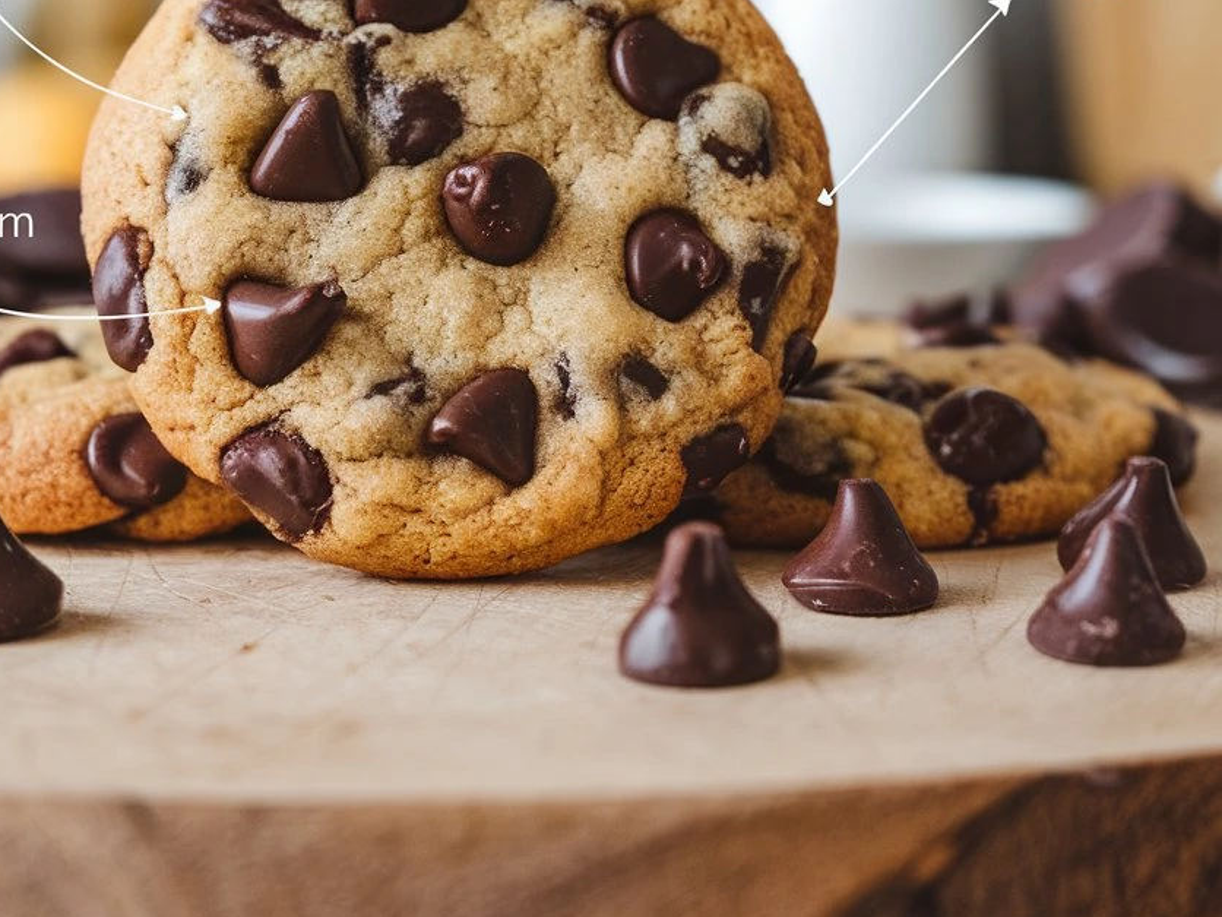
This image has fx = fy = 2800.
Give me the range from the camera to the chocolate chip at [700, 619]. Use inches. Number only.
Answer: 10.5
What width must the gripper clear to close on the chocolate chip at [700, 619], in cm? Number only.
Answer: 1.6
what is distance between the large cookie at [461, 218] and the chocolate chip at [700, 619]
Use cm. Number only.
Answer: 5.6
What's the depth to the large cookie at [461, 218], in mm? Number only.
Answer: 300
